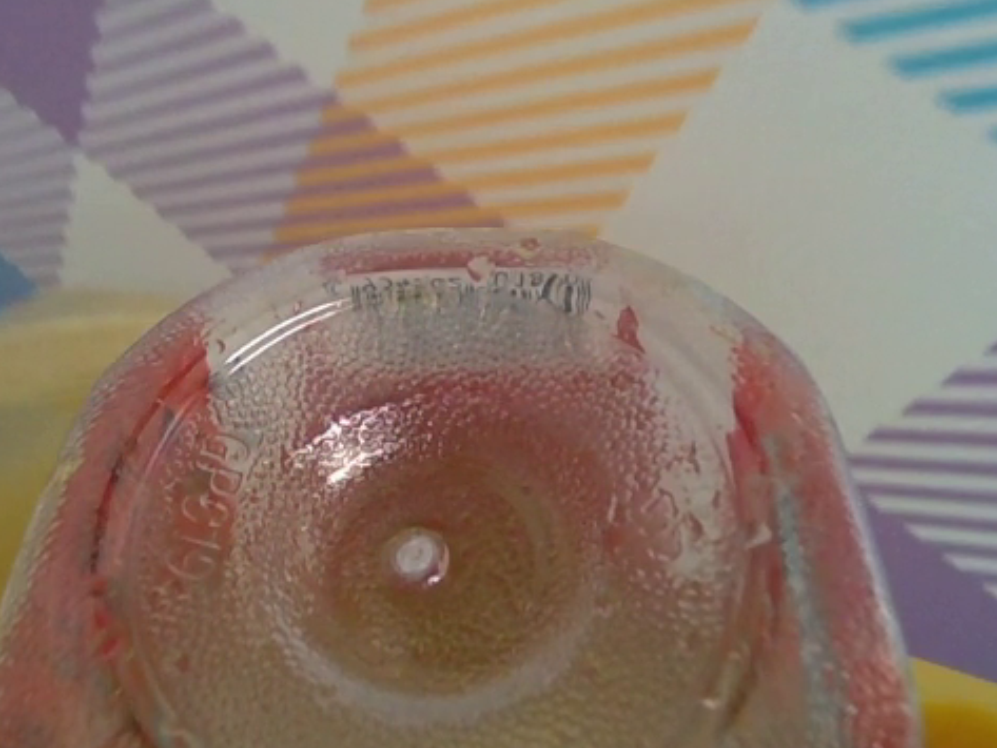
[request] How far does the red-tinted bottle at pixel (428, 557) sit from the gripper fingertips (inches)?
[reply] 0.8
